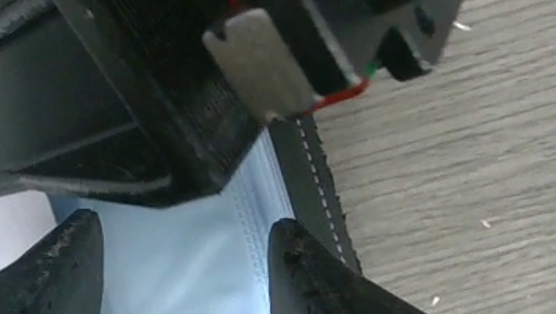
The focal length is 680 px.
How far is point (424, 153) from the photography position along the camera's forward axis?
0.560 feet

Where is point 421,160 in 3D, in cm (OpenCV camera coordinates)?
(3.4, 0.1, 17.1)

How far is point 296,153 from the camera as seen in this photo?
16.1 cm

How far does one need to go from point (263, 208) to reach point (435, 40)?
100mm

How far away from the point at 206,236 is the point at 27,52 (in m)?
0.085

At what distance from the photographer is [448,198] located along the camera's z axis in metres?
0.174

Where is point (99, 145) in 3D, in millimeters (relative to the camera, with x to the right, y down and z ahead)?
(-23, -2, 85)

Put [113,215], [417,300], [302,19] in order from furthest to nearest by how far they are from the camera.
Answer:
1. [417,300]
2. [113,215]
3. [302,19]

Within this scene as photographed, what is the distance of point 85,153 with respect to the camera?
0.087 meters

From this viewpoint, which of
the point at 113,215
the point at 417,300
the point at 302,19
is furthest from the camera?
the point at 417,300

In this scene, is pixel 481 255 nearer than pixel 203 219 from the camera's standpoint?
No

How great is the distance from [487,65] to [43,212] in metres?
0.110

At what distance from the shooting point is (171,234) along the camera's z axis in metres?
0.159

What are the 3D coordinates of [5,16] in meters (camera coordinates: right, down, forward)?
(-0.034, -0.017, 0.080)

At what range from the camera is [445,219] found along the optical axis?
0.576 ft

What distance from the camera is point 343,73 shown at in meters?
0.049

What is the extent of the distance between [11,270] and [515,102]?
0.405ft

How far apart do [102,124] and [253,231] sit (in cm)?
8.2

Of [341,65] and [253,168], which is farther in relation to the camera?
[253,168]

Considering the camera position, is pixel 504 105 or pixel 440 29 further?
pixel 504 105

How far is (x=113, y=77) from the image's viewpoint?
0.200 ft

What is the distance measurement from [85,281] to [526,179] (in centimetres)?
11.2

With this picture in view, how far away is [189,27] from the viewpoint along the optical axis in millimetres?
64
